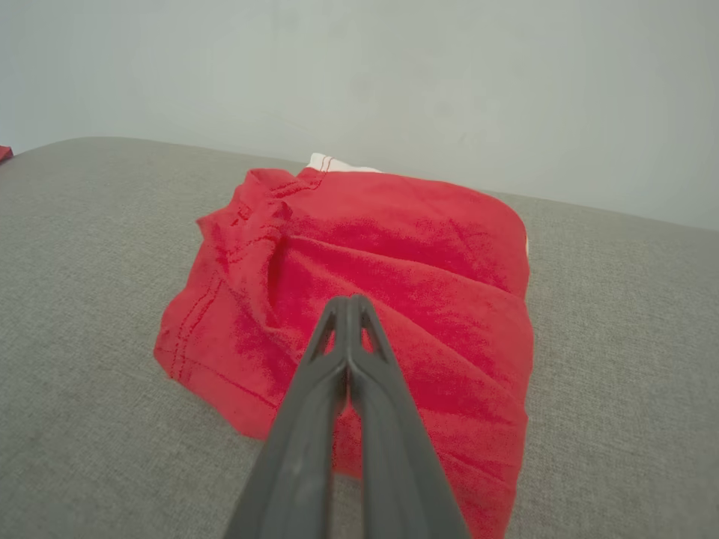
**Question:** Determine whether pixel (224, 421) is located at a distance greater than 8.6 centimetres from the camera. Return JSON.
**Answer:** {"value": true}

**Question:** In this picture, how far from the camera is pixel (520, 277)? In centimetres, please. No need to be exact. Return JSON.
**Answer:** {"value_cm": 19}

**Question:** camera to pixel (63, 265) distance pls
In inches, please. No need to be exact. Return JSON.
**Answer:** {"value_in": 10}

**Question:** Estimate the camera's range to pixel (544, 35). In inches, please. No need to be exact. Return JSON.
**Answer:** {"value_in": 16}

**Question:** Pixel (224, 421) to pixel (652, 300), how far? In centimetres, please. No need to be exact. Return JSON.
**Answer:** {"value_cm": 25}

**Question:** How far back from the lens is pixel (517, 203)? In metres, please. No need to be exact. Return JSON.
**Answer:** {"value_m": 0.33}

